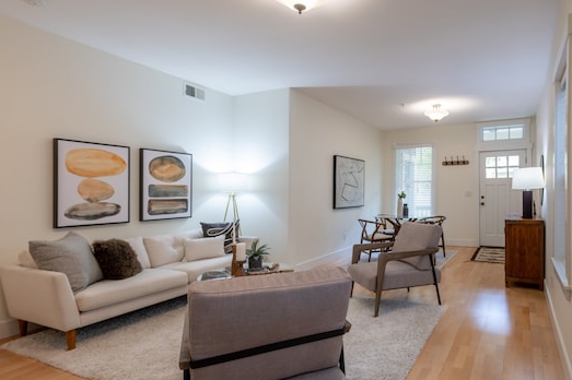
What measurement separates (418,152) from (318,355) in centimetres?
781

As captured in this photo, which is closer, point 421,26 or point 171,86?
point 421,26

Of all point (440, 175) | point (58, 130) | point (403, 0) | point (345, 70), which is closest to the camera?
point (403, 0)

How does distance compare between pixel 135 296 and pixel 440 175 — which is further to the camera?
pixel 440 175

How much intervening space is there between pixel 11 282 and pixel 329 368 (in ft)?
9.57

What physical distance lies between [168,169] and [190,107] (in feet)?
3.33

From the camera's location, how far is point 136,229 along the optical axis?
432 centimetres

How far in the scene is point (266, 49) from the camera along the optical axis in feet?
13.0

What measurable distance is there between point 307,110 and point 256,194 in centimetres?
160

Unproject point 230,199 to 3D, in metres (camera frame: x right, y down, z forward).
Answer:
(-0.89, 0.15, 5.70)

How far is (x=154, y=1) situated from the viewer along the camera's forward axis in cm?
301

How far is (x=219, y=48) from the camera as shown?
3.95 meters

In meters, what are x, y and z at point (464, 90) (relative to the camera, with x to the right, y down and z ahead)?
(2.71, -1.51, 5.38)

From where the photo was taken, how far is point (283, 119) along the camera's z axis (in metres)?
5.34

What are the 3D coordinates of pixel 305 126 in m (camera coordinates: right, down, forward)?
(0.32, -1.02, 5.70)

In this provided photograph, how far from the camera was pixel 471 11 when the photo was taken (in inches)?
122

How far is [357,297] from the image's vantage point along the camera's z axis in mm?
4164

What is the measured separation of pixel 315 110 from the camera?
19.7ft

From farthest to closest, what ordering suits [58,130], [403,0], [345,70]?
1. [345,70]
2. [58,130]
3. [403,0]

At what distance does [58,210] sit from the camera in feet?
11.7

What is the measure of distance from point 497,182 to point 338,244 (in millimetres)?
3878

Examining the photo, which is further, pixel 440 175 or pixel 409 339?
pixel 440 175

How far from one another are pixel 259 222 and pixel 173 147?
66.3 inches
